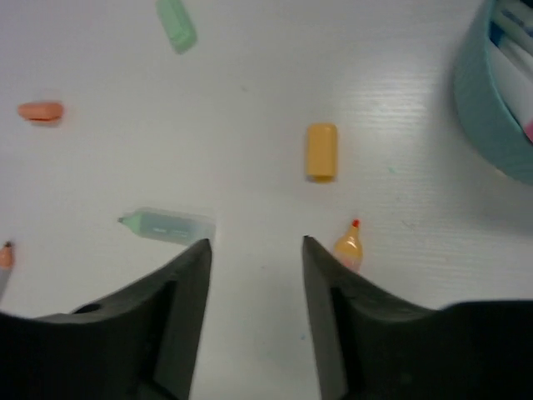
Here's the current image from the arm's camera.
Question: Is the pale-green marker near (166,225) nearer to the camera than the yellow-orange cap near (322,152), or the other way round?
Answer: The yellow-orange cap

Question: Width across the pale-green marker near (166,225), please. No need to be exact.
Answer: Approximately 3 centimeters

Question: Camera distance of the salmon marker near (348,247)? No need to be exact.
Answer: Approximately 25 centimeters

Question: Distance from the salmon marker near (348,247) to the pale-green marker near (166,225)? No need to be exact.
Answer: Approximately 16 centimeters

